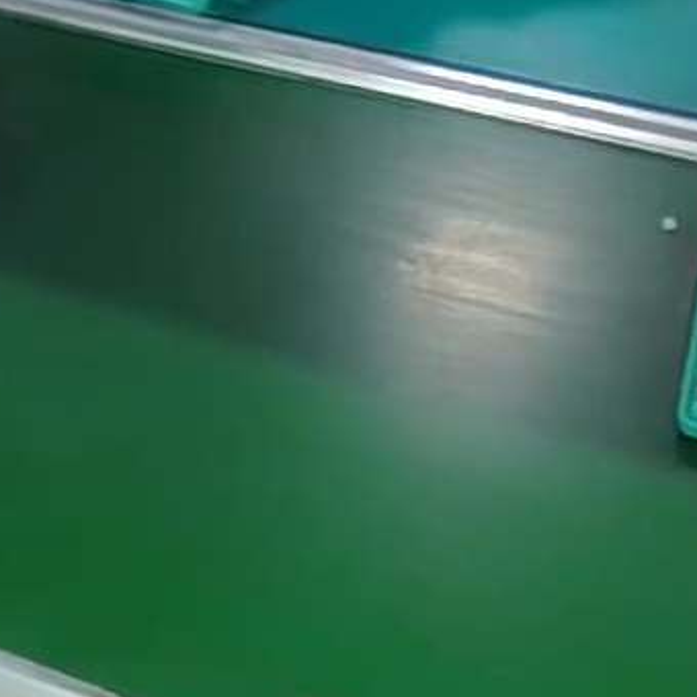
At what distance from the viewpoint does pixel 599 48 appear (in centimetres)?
87.0

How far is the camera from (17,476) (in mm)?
927

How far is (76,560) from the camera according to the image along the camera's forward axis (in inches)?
38.41

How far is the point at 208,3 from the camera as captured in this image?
2.350 ft

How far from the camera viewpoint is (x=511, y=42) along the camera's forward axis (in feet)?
2.841
